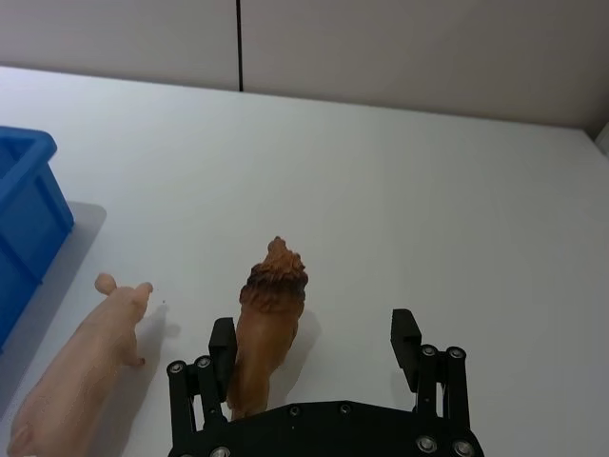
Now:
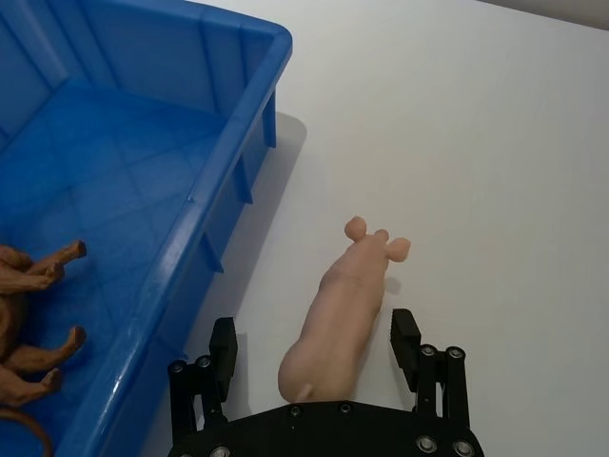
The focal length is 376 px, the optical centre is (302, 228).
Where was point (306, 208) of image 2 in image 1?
hidden
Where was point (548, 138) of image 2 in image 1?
[318, 186]
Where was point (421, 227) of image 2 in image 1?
[204, 275]
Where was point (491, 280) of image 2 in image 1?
hidden
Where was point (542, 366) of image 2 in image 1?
[304, 370]
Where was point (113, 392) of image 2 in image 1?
out of view
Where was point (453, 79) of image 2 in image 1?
[242, 153]
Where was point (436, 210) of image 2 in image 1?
[219, 259]
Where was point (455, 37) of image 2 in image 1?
[246, 121]
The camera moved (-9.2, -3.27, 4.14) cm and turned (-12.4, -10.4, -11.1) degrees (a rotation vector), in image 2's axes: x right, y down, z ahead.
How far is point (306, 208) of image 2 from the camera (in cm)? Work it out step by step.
In image 1: hidden, so can't triangulate
Estimated depth ≈ 23.1 cm
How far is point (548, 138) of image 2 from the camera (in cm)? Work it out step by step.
In image 1: (318, 186)
Lens distortion: small
With the camera's turn undone = (318, 186) rotated by (12.4, 10.4, 11.1) degrees = (407, 109)
Parallax in x = 407 − 548 = -141 px
Pixels from centre = 407 − 302 = 105 px
Depth = (focal length × move right − pixels from centre × move ahead) / parallax = (376 × (-9.2) − 105 × 4.14) / (-141) = (-3459.2 − 434.7) / (-141) = -3893.9 / (-141) = 27.6 cm
